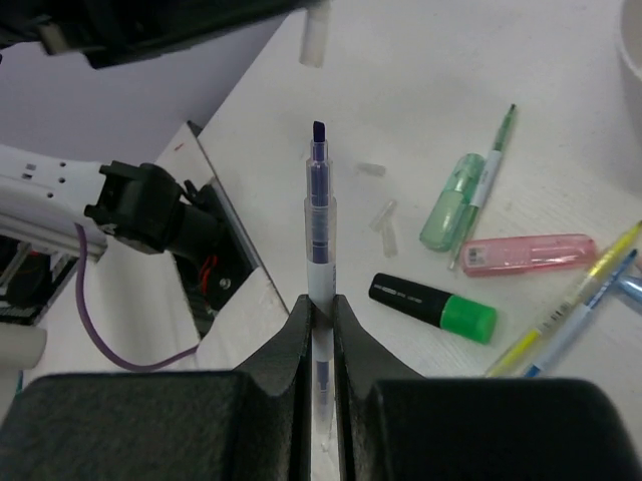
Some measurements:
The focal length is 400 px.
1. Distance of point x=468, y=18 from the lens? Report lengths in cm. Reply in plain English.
Point x=468, y=18 sits about 38.4 cm away.
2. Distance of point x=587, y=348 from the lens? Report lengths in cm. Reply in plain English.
Point x=587, y=348 sits about 23.7 cm away.
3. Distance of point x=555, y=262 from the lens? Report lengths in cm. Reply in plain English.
Point x=555, y=262 sits about 25.8 cm away.
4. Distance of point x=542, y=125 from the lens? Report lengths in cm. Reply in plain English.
Point x=542, y=125 sits about 30.2 cm away.
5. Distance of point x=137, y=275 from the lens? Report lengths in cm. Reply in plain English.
Point x=137, y=275 sits about 62.6 cm away.
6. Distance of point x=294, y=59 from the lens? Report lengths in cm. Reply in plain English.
Point x=294, y=59 sits about 56.3 cm away.
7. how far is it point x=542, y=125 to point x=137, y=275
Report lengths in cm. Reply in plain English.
About 58.7 cm.
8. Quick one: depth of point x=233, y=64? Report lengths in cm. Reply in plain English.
67.2 cm or so.
